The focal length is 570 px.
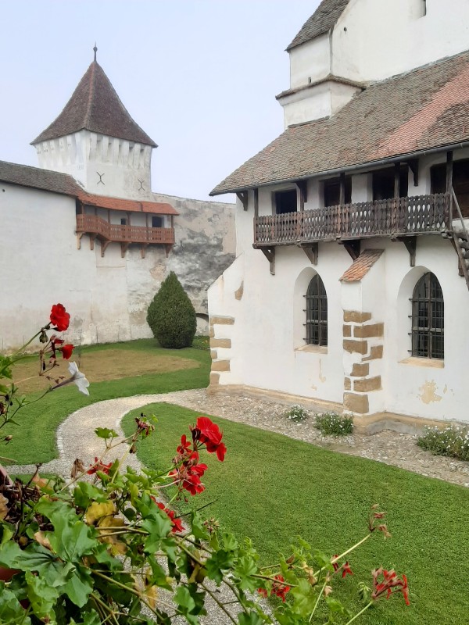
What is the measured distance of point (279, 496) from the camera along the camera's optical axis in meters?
9.30

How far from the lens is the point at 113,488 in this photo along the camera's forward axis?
6.44ft

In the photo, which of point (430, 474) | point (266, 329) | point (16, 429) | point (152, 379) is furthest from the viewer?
point (152, 379)

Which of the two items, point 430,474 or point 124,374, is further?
point 124,374

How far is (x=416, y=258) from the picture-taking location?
1314 centimetres

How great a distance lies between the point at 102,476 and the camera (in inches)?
78.7

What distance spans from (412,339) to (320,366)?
2752 mm

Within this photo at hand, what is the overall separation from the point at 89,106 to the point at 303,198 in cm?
1841

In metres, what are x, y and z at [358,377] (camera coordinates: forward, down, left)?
(13.41, 1.55, -2.94)

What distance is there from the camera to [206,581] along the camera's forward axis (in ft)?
21.5

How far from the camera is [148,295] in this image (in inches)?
1228

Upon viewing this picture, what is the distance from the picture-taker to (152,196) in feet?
103

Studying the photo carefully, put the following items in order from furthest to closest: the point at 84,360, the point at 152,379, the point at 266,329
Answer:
the point at 84,360
the point at 152,379
the point at 266,329

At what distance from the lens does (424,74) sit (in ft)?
51.3

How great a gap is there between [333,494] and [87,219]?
2105cm

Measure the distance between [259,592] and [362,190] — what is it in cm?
1332

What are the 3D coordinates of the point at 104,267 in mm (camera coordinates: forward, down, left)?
(28891, -2297, 6652)

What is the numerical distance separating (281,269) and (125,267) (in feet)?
50.4

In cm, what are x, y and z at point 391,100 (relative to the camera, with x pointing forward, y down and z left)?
(1562, -587, -433)

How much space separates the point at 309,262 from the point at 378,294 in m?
2.55

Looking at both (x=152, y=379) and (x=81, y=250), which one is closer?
(x=152, y=379)

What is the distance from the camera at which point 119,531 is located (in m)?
1.78

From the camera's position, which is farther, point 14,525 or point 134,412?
point 134,412
